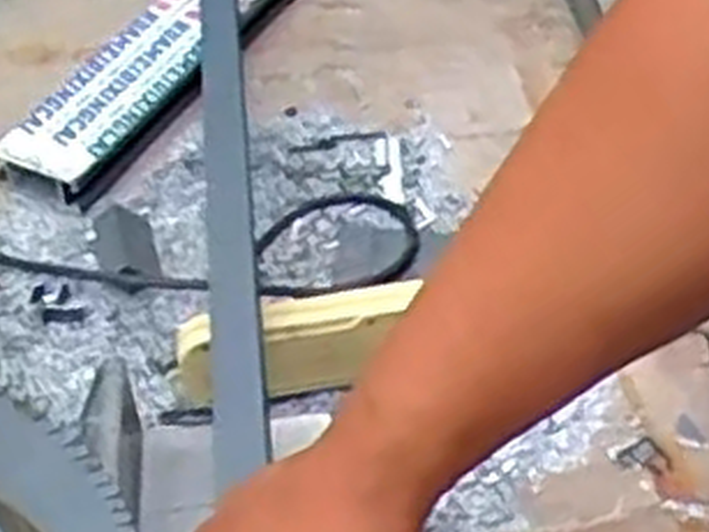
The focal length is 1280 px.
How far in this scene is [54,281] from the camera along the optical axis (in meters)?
0.887

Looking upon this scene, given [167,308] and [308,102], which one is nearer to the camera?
[167,308]

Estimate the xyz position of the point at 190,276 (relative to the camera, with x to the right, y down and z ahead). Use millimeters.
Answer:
(-112, 7, 898)

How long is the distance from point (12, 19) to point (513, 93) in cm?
42.8

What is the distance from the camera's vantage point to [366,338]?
804 mm

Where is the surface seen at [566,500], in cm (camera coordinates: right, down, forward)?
(12.6, 13.8, 75.9)

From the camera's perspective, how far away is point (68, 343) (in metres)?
0.864

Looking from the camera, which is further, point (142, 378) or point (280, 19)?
point (280, 19)

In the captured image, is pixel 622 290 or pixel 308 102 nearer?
pixel 622 290

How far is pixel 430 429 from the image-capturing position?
46.4 cm

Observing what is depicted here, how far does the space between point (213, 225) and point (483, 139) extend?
23.4 centimetres

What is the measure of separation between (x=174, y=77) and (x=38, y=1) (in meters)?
0.177

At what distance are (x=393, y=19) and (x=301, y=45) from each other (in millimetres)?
96

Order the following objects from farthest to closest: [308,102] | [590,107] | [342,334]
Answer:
[308,102] → [342,334] → [590,107]

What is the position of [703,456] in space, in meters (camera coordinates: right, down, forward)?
(0.212, 0.116, 0.772)

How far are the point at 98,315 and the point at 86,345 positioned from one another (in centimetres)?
2.3

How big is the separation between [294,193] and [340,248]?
2.65 inches

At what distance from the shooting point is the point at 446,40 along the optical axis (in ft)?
3.692

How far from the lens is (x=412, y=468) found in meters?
0.471

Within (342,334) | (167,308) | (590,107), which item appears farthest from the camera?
(167,308)

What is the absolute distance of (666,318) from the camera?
44.8cm

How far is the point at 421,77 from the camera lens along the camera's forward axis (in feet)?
3.540

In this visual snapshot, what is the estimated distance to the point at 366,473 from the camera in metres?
0.478
